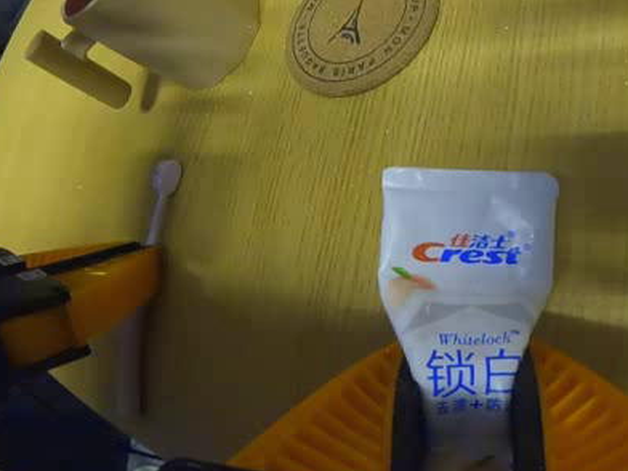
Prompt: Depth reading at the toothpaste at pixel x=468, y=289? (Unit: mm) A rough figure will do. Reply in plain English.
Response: Its depth is about 125 millimeters.

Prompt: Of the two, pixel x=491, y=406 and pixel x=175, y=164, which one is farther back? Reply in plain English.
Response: Pixel x=175, y=164 is more distant.

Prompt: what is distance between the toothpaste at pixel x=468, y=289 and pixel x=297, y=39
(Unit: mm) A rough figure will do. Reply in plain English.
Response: Roughly 207 millimeters in a straight line.

